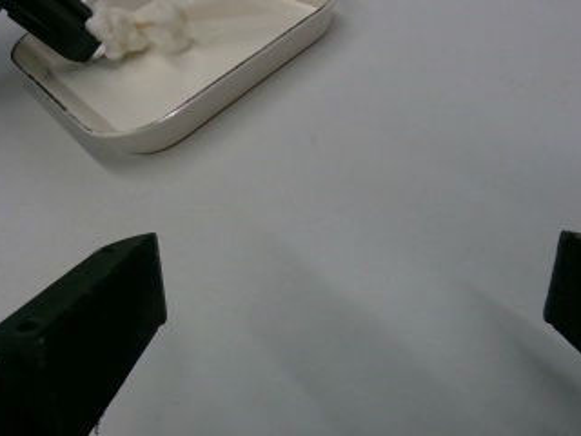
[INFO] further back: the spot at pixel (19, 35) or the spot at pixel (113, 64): spot at pixel (19, 35)
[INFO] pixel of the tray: (233, 82)
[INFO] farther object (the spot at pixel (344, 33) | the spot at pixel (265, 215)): spot at pixel (344, 33)
